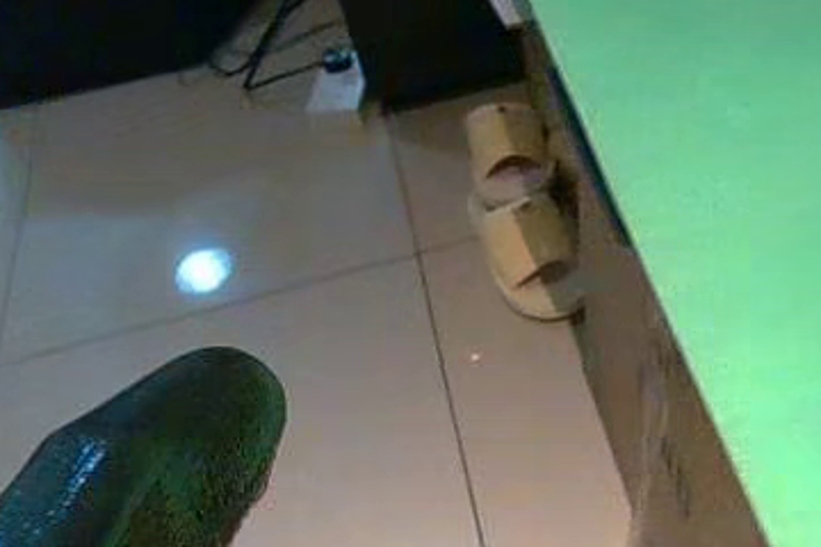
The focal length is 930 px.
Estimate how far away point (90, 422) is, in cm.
8.0
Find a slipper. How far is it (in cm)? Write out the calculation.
Pixel: (527, 238)
Opposite edges: (512, 204), (555, 319)
Span in pixels = sqrt((555 - 512)^2 + (319 - 204)^2) = 123 px
Real span ≈ 13.5 cm
Depth = focal length * real span / span in pixels = 930 * 13.5 / 123 = 102.1 cm
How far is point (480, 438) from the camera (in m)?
0.931
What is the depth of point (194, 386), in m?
0.092
